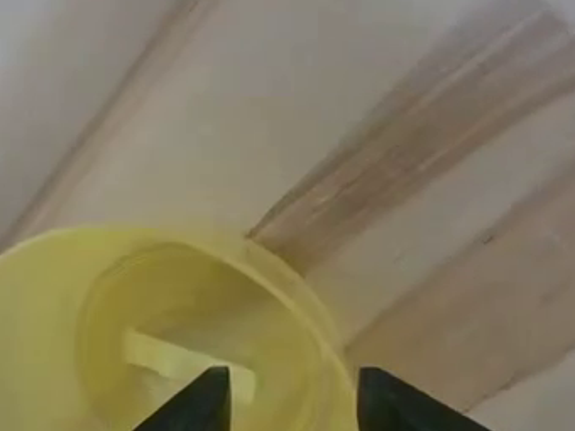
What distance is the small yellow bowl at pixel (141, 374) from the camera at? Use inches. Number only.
7.2

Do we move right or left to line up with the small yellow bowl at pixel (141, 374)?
left

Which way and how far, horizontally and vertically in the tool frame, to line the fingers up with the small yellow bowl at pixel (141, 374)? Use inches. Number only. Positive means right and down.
-1.8, 1.3

